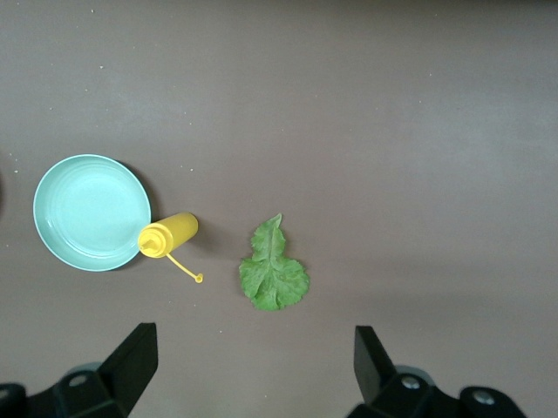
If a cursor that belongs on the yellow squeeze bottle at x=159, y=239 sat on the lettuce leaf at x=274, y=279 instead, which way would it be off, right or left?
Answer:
right
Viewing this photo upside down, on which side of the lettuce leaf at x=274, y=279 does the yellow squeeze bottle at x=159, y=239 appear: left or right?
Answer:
right
